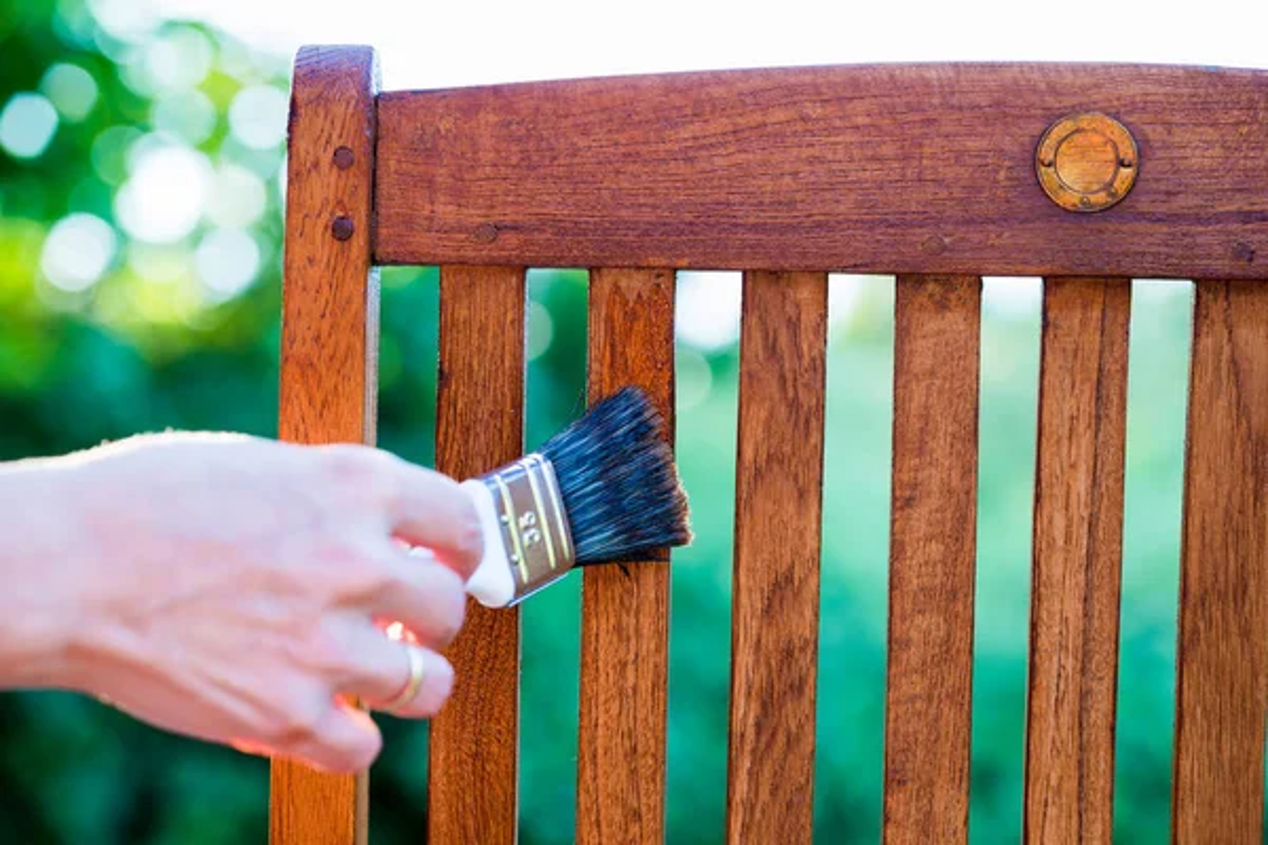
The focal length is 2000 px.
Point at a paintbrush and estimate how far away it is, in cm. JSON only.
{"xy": [580, 501], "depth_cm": 59.3}
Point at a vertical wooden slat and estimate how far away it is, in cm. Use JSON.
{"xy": [1076, 562], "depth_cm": 63.1}
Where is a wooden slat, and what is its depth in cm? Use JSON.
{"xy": [482, 634], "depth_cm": 64.1}
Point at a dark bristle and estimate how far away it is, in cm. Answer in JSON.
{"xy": [620, 480], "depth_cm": 60.1}
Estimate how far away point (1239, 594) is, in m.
0.633
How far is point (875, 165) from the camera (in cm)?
62.6
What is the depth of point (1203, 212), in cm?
62.5
